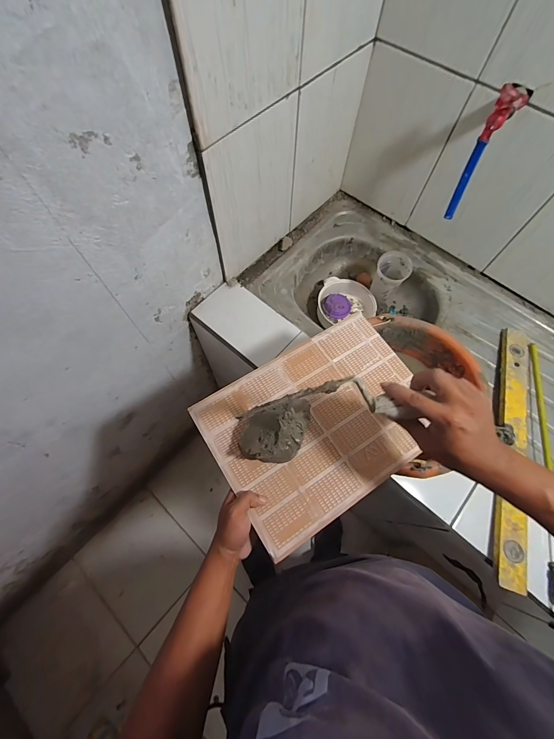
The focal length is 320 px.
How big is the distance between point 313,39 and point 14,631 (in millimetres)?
1855

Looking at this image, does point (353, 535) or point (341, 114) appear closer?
point (341, 114)

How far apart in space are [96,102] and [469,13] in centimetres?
68.1

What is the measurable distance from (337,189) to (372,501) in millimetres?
995

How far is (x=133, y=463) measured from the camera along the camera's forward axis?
117.0 cm

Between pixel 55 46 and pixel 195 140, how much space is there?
21.8cm

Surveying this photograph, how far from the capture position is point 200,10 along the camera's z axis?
1.313ft

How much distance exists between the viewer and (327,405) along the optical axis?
51.0cm

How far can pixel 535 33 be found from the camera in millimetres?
539

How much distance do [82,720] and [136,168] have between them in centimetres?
160.9

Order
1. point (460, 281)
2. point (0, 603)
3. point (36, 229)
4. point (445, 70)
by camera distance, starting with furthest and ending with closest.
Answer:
point (0, 603)
point (460, 281)
point (445, 70)
point (36, 229)

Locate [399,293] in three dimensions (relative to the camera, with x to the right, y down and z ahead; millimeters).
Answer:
(382, -236, 994)

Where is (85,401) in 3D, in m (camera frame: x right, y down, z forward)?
(-0.452, 0.076, 0.753)

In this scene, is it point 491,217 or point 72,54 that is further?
point 491,217

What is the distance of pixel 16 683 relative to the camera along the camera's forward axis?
3.516 feet

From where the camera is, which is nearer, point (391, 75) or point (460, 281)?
point (391, 75)

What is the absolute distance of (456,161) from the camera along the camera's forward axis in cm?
75.4

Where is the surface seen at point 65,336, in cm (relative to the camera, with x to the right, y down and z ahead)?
(-39.1, -6.0, 58.9)

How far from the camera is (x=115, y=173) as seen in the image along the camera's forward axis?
46.7 centimetres

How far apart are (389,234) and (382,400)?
777 millimetres

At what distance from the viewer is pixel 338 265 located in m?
1.033

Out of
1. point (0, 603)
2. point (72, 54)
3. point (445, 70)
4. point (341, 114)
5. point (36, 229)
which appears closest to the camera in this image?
point (72, 54)

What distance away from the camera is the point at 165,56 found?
16.58 inches
